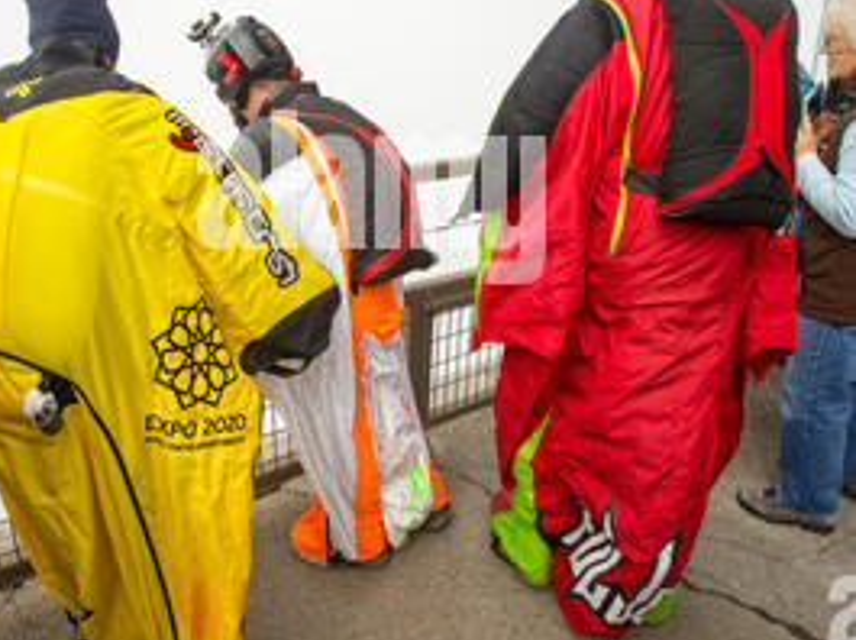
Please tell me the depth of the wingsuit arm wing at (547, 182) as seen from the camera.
Close to 1707 millimeters.

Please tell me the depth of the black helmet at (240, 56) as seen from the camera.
Close to 2089 millimeters.

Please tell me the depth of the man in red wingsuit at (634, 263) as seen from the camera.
Close to 1704 millimeters.

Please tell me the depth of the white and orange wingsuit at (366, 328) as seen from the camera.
Close to 2040 millimeters.

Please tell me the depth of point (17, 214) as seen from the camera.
Close to 1314 millimeters.

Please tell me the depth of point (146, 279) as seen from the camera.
Close to 1336 millimeters.

